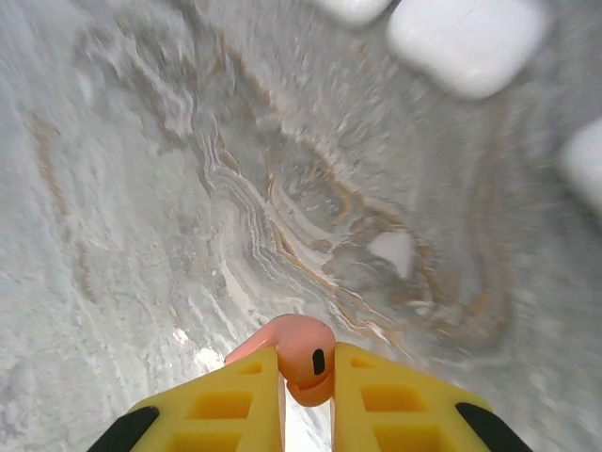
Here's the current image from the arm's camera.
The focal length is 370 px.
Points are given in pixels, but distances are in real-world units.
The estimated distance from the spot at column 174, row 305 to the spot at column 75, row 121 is 12.7 cm.
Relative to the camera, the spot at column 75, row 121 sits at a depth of 21.6 cm.
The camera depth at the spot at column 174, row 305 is 19.0 cm.
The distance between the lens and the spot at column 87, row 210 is 20.8 cm.
